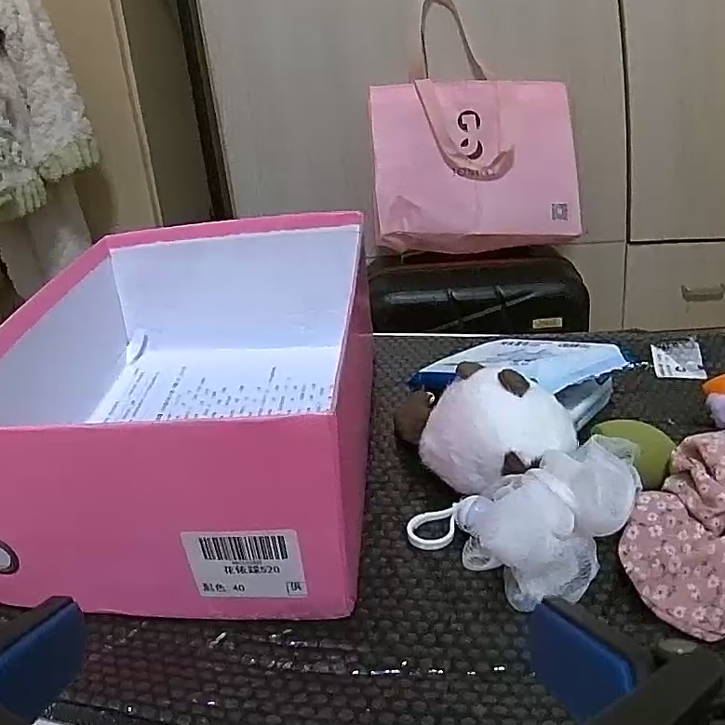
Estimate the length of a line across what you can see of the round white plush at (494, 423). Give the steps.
Real size ~ 7.7 cm
Edge pixels: (421, 457), (555, 397)
Apparent size = sqrt((555 - 421)**2 + (457 - 397)**2) = 147 px
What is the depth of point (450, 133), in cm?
96.0
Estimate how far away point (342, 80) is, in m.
1.00
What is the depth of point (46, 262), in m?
1.21
